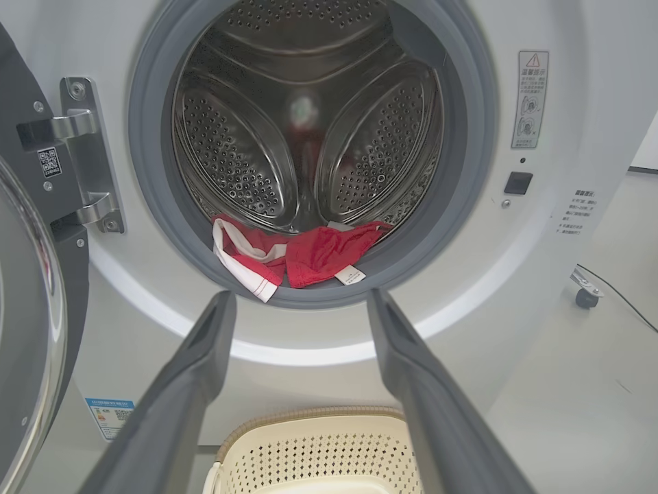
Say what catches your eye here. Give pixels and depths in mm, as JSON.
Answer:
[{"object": "grey gasket", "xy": [153, 178], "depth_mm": 276}, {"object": "perforated steel drum", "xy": [241, 137], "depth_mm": 547}]

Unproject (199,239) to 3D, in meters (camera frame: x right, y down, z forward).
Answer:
(-0.124, -0.007, 0.314)

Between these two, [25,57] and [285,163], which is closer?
[25,57]

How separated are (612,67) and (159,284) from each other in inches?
16.86

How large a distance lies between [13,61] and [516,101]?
1.157ft

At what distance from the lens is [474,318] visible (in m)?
0.37

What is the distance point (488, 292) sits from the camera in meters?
0.36

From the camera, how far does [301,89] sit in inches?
20.00

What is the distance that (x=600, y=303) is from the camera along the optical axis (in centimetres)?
95.6

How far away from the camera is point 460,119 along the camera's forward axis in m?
0.29

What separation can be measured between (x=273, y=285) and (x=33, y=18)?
0.28 m

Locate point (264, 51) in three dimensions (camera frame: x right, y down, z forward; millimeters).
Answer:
(-92, -279, 465)

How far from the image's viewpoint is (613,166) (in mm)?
299

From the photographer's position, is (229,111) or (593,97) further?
(229,111)

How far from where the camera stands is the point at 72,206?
23.9 centimetres

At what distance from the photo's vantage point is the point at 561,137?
0.958 feet

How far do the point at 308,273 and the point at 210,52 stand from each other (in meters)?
0.36
